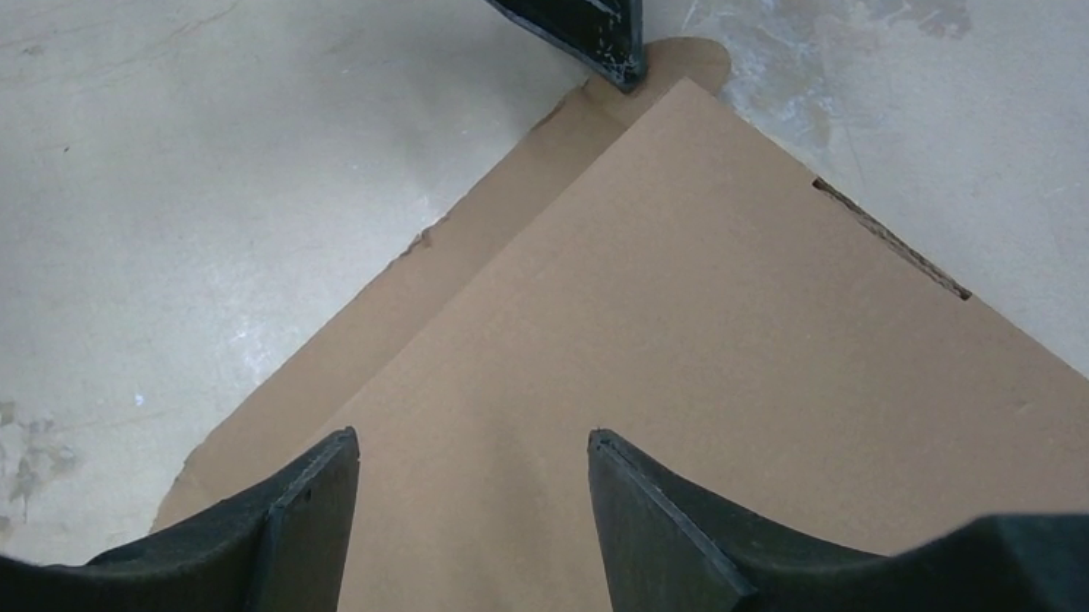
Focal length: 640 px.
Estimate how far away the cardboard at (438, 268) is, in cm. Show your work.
Actual size ≈ 34.0 cm
Opposite edges: (159, 510), (704, 39)
Apparent size = √((704 − 159)² + (510 − 39)²) = 720 px
Depth = focal length × actual size ÷ apparent size = 640 × 34.0 ÷ 720 = 30.2 cm
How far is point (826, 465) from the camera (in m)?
0.192
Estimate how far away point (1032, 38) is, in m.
0.278
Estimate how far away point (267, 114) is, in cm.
33.5
